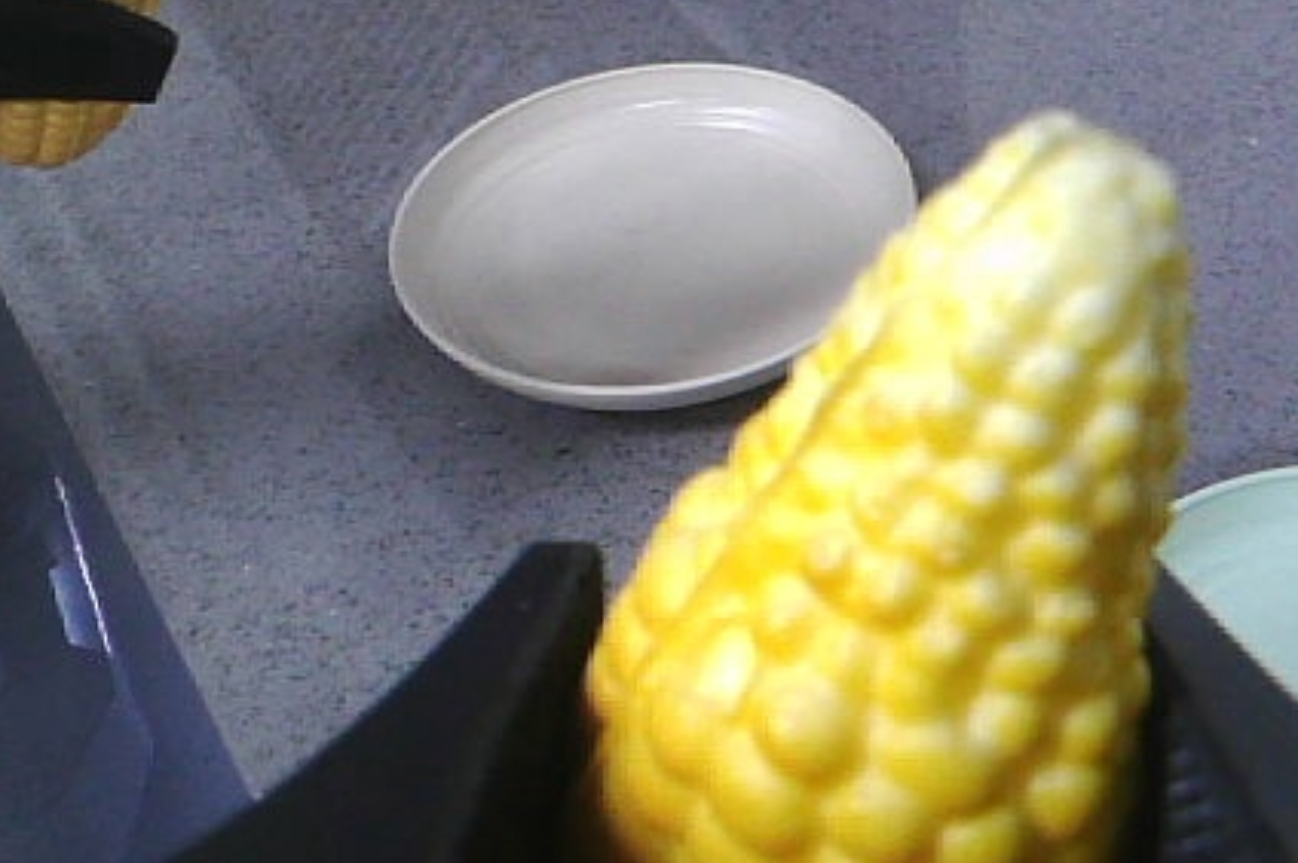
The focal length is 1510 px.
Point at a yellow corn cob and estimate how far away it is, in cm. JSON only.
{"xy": [867, 677], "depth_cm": 8.2}
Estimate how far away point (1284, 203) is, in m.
0.616
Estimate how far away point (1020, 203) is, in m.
0.088
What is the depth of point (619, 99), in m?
0.671
